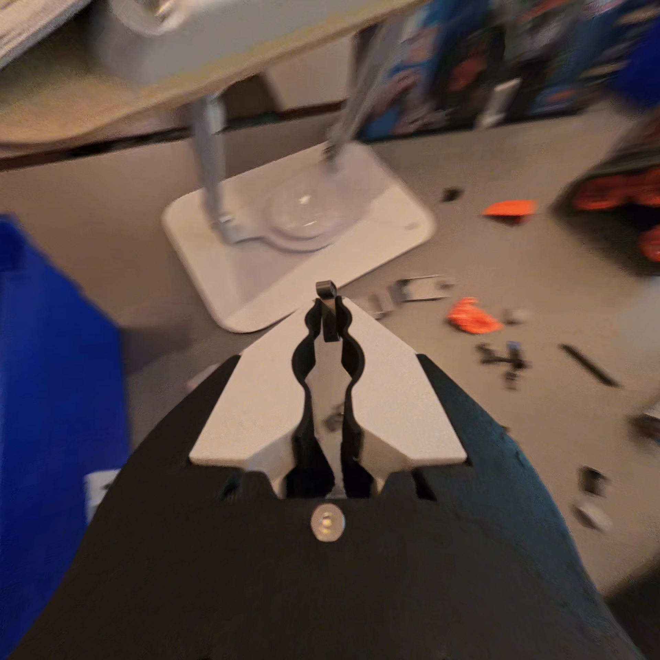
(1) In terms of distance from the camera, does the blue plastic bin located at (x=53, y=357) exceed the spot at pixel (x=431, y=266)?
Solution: No
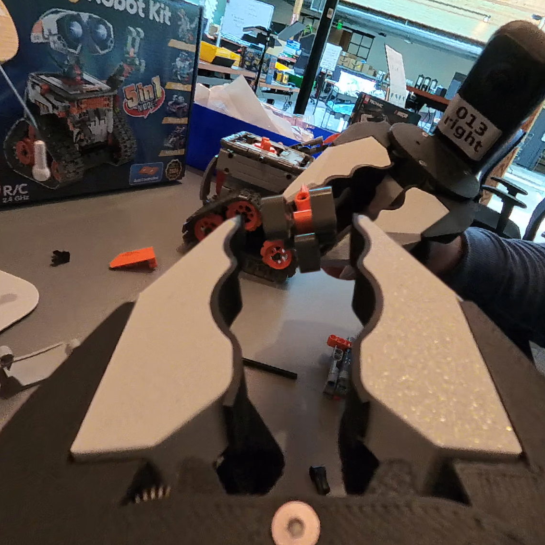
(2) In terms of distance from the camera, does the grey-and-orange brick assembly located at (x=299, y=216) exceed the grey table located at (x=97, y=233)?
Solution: No
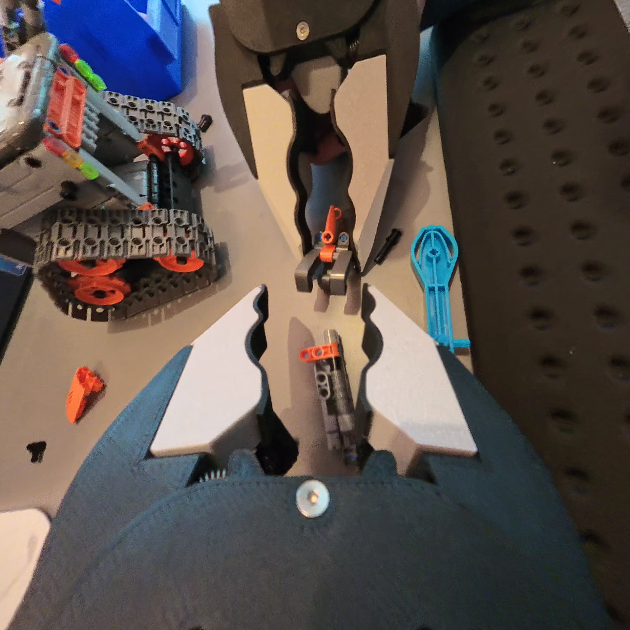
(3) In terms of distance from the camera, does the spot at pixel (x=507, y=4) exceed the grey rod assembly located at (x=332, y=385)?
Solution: Yes
